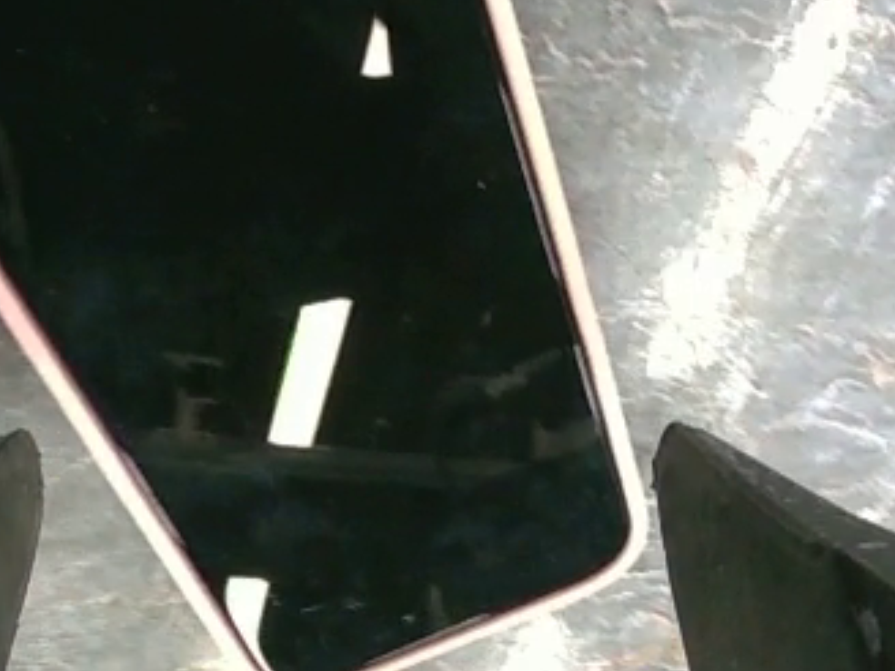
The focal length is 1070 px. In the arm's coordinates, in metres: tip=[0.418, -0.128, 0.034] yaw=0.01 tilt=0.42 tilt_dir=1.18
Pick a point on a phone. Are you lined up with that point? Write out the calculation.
Phone: pixel (222, 170)
Spot straight below the gripper: (332, 405)
Offset right in the picture ≈ -0.015 m
Offset up in the picture ≈ 0.039 m
Picture right, in the arm's axes = (cos(yaw), sin(yaw)) = (cos(0.01), sin(0.01)) = (1.000, 0.010)
Picture up, in the arm's axes = (-sin(yaw), cos(yaw)) = (-0.010, 1.000)
Move = offset right · picture right + offset up · picture up = -0.015 · (1.000, 0.010) + 0.039 · (-0.010, 1.000) = (-0.015, 0.039) m
New position = tip + move = (0.418, -0.128) + (-0.015, 0.039) = (0.403, -0.089) m
Distance to move = √((-0.015)² + 0.039²) = 0.042 m
Lined up (within 0.02 m)? 0.042 ≥ 0.02, so no
